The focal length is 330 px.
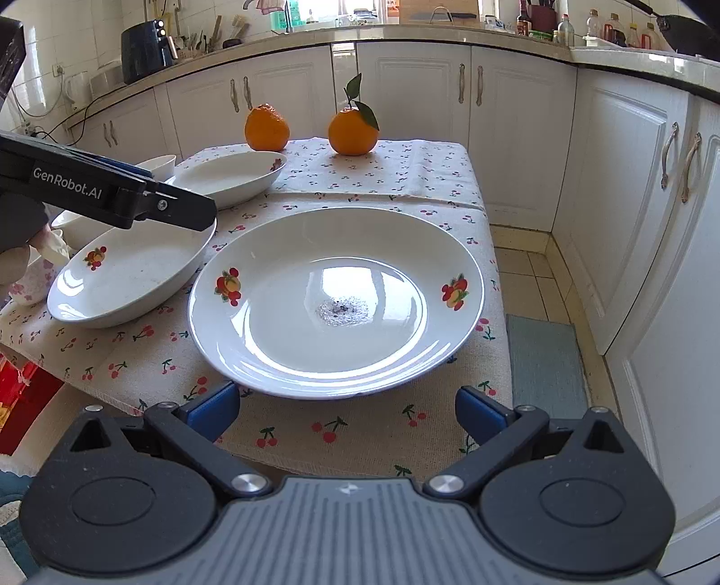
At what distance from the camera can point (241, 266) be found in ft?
0.774

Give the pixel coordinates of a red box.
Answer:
(23, 396)

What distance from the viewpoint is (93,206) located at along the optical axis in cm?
9.6

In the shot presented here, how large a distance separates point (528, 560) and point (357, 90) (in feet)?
1.729

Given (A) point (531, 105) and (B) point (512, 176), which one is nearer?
(A) point (531, 105)

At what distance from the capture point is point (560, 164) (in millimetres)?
943

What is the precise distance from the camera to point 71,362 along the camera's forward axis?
7.63 inches

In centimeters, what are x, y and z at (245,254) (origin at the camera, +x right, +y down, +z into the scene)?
(-7.7, -4.1, 24.1)

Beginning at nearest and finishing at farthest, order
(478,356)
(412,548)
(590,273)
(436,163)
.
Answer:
(412,548), (478,356), (436,163), (590,273)

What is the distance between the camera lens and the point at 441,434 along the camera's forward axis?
5.91 inches

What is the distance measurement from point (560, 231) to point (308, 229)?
114.0 centimetres

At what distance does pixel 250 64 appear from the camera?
3.129ft

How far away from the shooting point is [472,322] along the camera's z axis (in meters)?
0.163

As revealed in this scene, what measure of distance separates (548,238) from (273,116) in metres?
1.126

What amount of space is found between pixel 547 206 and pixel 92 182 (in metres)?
1.337

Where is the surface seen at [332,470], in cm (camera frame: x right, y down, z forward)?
(-0.7, 7.3, 14.0)

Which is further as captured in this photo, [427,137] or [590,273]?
[427,137]

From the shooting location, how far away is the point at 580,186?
840mm
